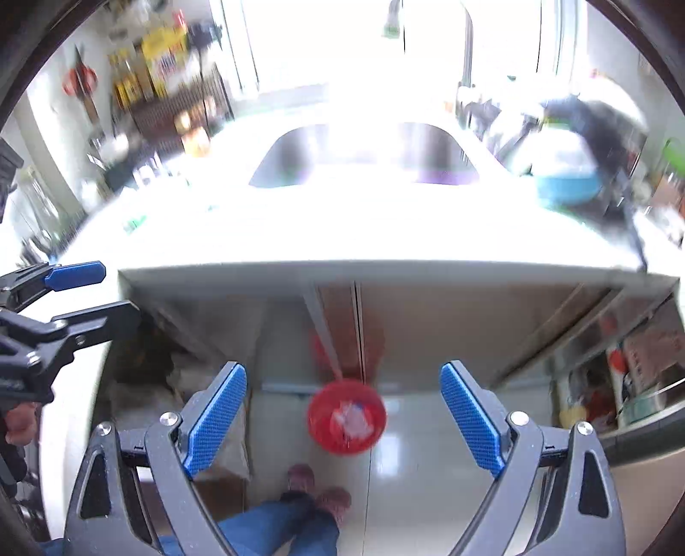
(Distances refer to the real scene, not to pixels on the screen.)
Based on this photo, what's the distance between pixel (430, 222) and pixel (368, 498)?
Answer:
~884 mm
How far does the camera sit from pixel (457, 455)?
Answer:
~732 mm
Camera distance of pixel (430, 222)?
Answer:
~275 mm
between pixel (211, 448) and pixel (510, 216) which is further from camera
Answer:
pixel (510, 216)
